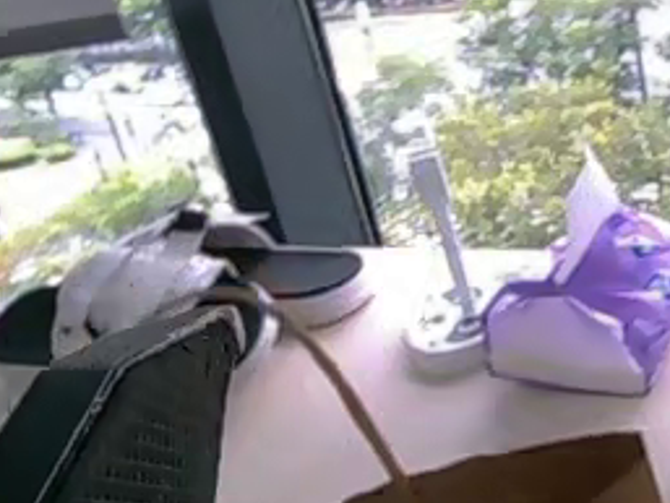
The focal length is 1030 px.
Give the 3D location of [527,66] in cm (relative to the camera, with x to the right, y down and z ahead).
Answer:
(18.4, -17.8, 96.8)

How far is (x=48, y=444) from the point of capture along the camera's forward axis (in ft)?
0.25

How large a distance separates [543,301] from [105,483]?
503 millimetres

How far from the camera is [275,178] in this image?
1.09m

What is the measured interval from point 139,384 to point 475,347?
0.56 metres

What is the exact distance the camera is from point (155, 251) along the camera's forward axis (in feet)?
2.36

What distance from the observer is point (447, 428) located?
582mm

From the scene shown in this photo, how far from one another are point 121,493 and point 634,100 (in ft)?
2.98

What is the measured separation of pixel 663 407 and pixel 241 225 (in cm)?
33.0

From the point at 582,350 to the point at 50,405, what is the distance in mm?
502

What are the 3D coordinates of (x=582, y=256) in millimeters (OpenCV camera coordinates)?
(139, 3, 569)

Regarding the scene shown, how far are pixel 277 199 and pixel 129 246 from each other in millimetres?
372

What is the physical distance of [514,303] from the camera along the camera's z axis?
57.3 cm

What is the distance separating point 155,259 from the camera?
2.337 feet

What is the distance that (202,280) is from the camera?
689 millimetres

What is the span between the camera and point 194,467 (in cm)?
9.3

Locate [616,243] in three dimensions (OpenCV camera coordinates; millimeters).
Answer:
(161, -5, 575)

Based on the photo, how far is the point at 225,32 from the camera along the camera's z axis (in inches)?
40.58
